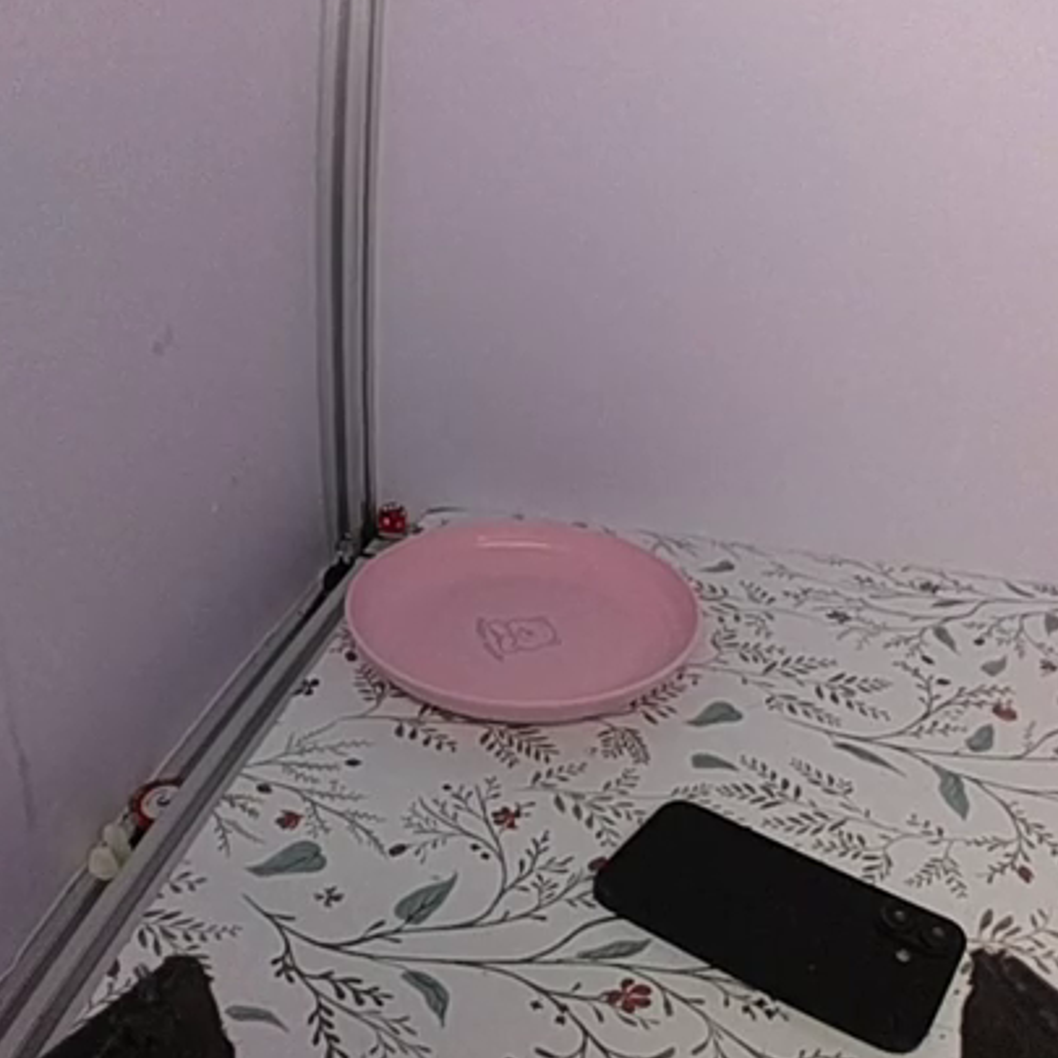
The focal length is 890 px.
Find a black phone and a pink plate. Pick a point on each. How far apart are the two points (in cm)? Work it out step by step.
Black phone: pixel (855, 957), depth ≈ 31.4 cm
Pink plate: pixel (508, 620), depth ≈ 51.9 cm
Difference across the image ≈ 19.4 cm
Depth difference = 51.9 − 31.4 = 20.5 cm
Distance = √(difference across the image² + depth difference²) = √(19.4² + 20.5²) = 28.2 cm
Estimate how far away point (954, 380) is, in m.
0.562
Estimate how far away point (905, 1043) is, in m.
0.280
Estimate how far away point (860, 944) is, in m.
0.319
